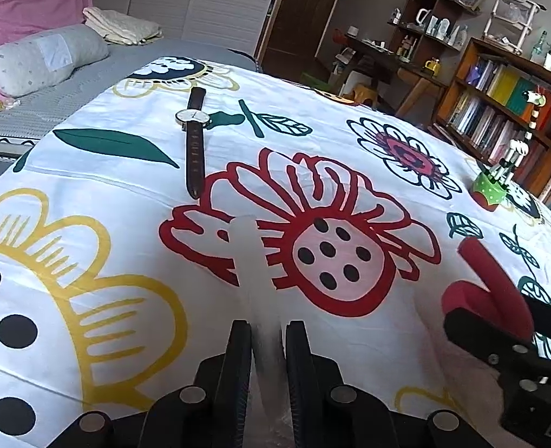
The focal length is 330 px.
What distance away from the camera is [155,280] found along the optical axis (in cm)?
15.2

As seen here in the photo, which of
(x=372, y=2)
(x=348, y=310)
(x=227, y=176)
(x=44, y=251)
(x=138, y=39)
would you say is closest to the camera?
(x=44, y=251)

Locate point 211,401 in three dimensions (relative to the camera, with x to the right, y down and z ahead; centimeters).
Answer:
(-1.6, 4.4, 7.4)

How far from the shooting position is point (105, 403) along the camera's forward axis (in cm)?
10.2

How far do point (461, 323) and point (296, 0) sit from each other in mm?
5372

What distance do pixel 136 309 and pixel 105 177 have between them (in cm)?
10.1

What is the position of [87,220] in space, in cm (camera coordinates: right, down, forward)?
(-10.4, -0.3, 16.5)

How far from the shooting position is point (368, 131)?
393 mm

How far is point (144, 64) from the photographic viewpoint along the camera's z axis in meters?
1.391

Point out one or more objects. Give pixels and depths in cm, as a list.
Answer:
- brown-strapped wristwatch (194, 133): 23.3 cm
- red foam rod (488, 281): 15.7 cm
- pale translucent strip (249, 257): 13.8 cm

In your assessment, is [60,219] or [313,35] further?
[313,35]

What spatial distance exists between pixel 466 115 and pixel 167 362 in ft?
5.939

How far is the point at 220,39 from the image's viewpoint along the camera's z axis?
3.008 meters

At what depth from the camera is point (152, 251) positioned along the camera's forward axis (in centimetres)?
16.4

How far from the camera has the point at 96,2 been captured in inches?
100.71

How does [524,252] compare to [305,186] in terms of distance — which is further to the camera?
[524,252]

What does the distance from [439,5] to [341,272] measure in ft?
7.726

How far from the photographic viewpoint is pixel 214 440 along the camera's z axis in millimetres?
62
